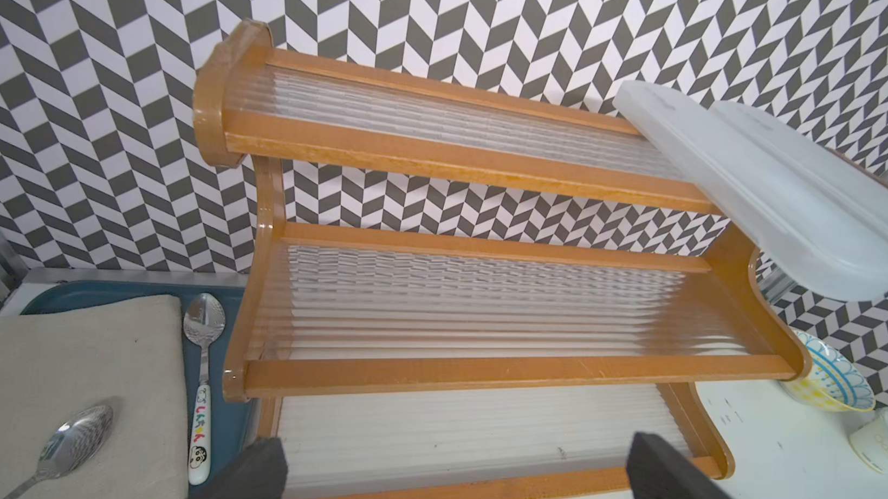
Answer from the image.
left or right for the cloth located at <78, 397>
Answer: left
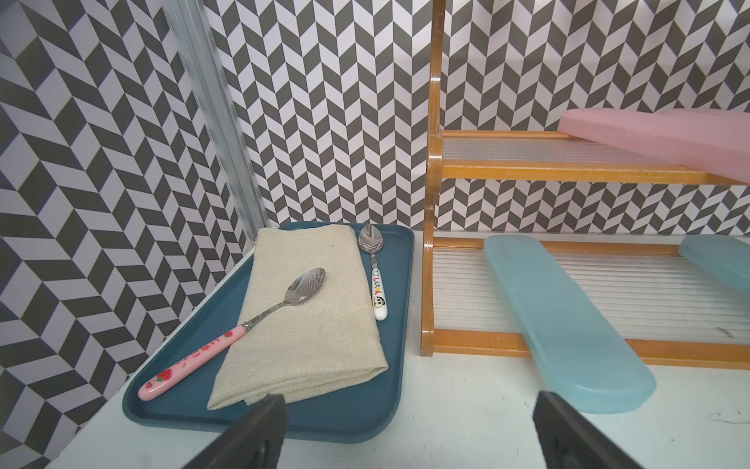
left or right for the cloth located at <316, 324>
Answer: left
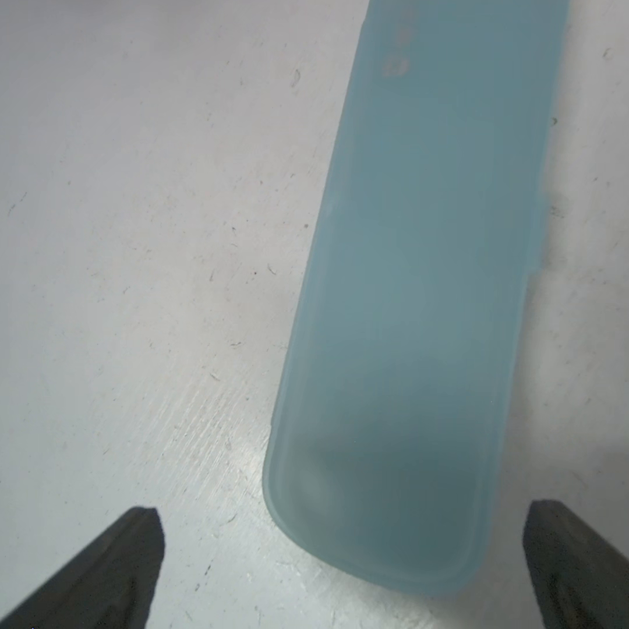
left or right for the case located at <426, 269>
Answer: right
